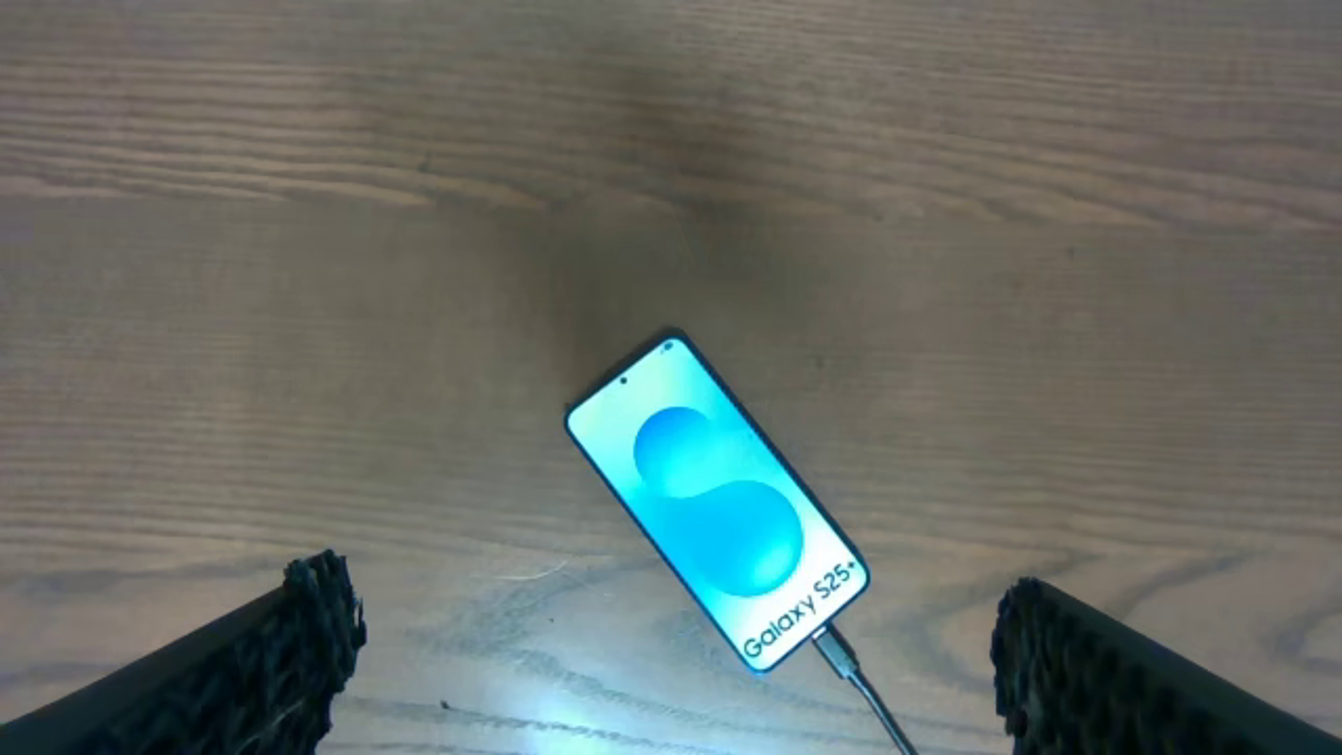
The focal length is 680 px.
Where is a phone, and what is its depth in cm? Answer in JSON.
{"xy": [762, 556], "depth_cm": 32.8}
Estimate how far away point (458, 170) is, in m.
0.365
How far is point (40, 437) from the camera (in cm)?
33.0
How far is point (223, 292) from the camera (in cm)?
34.7
